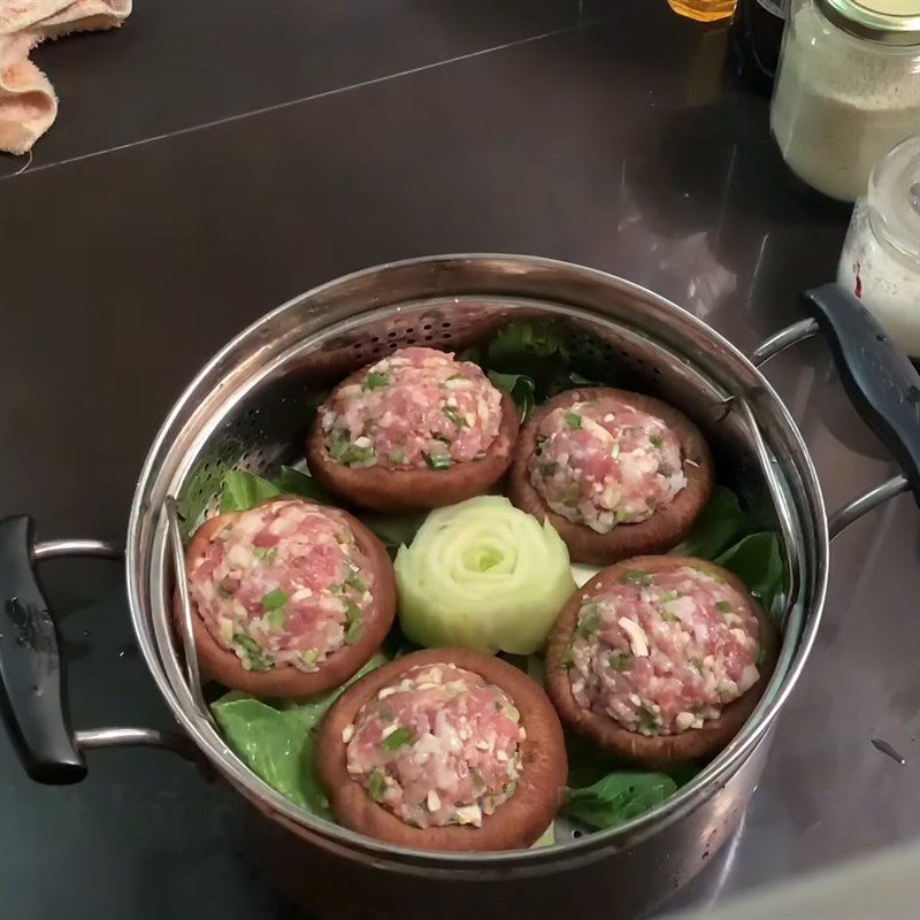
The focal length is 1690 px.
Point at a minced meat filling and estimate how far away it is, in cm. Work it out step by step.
Position in the image: (664, 651)
Endpoints: (569, 672), (758, 628)
Span in the image = √((758 - 569)² + (672 - 628)²) = 194 px
Physical span ≈ 6.5 cm
Distance from the camera = focal length · physical span / span in the image = 1690 · 6.5 / 194 = 56.6 cm
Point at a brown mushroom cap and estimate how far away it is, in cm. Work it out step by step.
Position in the image: (465, 837)
Endpoints: (315, 759), (566, 766)
Span in the image = √((566 - 315)² + (766 - 759)²) = 251 px
Physical span ≈ 8.2 cm
Distance from the camera = focal length · physical span / span in the image = 1690 · 8.2 / 251 = 55.2 cm
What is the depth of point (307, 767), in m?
0.58
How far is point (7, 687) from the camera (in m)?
0.53
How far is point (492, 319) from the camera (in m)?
0.64
